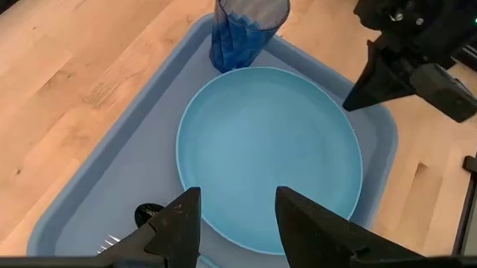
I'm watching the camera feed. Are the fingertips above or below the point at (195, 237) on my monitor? Above.
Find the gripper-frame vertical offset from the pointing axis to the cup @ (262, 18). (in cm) up: 10.2
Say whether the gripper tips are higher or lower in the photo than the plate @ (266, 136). Lower.
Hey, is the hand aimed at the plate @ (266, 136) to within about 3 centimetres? No.
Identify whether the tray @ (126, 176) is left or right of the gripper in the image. left
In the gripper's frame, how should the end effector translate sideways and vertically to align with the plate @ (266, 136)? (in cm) right: 6.1, down: 5.1
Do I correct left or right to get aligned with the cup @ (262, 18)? right
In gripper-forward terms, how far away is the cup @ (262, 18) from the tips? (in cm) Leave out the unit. 30.0
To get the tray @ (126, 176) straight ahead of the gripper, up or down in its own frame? down
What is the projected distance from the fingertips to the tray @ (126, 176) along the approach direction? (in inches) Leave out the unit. 8.2
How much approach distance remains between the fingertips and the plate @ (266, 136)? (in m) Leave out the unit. 0.271
